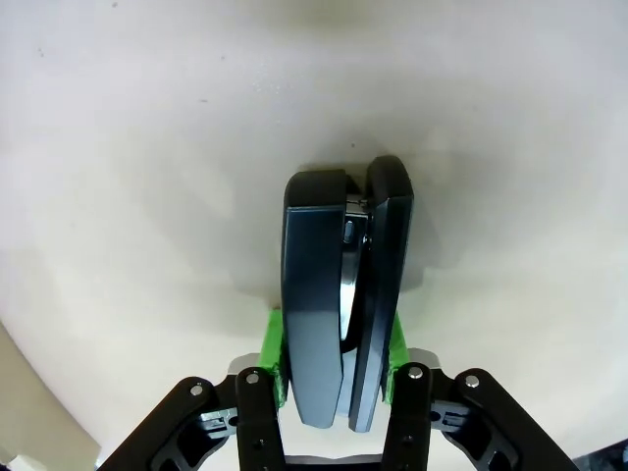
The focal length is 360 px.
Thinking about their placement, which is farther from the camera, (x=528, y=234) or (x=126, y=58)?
(x=528, y=234)

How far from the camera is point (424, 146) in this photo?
0.368ft

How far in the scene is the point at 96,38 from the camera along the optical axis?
0.093 m

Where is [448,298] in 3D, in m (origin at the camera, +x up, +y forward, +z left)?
(-0.024, 0.146, -0.058)

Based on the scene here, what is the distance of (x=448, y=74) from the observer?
99 millimetres

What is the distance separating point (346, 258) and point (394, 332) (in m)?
0.041

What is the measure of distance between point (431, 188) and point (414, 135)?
0.020 m

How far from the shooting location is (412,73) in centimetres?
10.0

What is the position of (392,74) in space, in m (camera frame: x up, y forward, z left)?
(0.052, 0.100, -0.024)

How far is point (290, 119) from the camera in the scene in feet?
0.359

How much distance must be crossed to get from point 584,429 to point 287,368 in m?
0.308

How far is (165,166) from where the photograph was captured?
0.388 ft

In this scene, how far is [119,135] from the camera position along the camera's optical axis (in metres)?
0.112

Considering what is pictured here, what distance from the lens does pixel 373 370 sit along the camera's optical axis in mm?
125

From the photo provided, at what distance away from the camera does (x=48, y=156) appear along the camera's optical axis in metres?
0.115

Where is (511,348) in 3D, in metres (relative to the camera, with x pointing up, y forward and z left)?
(-0.056, 0.164, -0.105)

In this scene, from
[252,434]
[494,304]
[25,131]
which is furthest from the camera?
[494,304]

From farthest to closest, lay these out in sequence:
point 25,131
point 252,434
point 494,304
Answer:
point 494,304
point 25,131
point 252,434

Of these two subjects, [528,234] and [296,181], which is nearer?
[296,181]

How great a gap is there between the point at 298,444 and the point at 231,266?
152 millimetres

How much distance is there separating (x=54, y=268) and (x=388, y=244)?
15.8cm

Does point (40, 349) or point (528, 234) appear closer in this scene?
point (528, 234)

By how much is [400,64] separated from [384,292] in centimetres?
7.1
